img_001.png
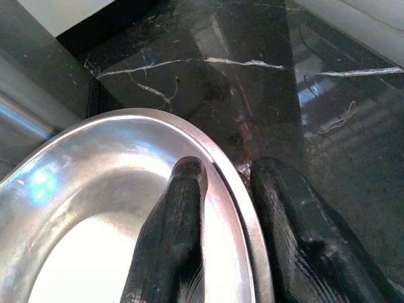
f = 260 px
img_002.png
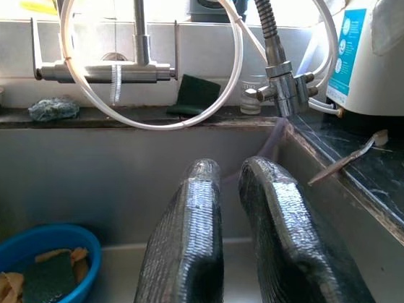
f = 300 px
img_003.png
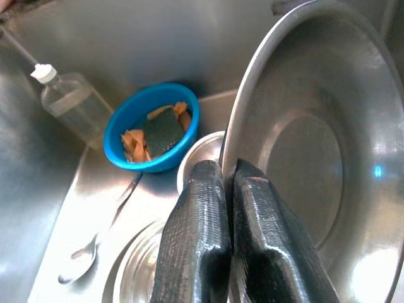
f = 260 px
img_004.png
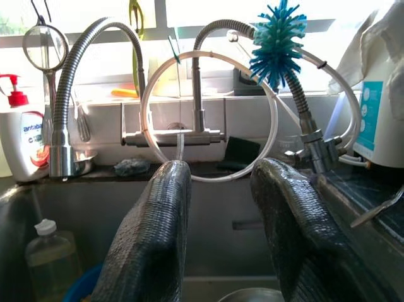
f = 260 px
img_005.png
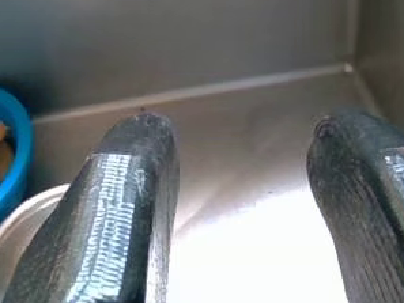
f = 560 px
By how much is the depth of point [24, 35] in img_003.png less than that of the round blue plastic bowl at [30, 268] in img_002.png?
5.7cm.
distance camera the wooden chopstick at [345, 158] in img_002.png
Around 29.0cm.
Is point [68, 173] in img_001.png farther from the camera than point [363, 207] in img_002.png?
No.
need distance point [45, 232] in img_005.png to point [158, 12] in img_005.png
Around 35.5cm.
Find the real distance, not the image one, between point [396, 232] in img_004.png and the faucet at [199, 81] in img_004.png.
Around 33.7cm.
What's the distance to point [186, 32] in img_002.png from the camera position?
Around 41.1cm.
